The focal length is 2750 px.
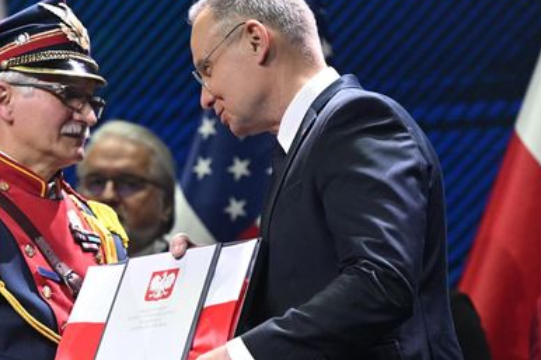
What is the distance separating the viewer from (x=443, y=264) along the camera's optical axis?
491 centimetres

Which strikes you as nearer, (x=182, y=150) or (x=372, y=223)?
(x=372, y=223)

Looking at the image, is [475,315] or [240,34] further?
[475,315]

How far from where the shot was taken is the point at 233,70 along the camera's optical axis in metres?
5.18

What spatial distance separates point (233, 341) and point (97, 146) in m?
4.77

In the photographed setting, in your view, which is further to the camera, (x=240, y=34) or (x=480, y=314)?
(x=480, y=314)

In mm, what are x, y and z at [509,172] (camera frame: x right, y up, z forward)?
(850, 25, 9821)

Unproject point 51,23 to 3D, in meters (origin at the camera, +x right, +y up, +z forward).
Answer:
(-0.45, 0.33, 5.71)

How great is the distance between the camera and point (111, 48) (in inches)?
450

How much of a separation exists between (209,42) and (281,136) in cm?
27

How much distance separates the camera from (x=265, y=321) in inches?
189

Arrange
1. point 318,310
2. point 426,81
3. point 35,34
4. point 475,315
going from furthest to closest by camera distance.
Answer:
point 426,81, point 475,315, point 35,34, point 318,310

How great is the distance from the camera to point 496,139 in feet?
35.1

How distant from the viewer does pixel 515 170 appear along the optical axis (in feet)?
32.1

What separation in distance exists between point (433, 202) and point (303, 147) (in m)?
0.25

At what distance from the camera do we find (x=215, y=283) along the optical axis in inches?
193

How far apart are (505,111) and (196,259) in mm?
5791

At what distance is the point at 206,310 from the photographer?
4.83 metres

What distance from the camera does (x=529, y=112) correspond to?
9818mm

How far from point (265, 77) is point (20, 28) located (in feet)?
2.38

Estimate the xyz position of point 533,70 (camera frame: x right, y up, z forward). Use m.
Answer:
(1.01, 0.42, 10.67)

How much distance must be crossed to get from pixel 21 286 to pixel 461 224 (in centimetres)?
552

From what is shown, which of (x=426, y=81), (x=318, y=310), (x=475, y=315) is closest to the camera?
(x=318, y=310)
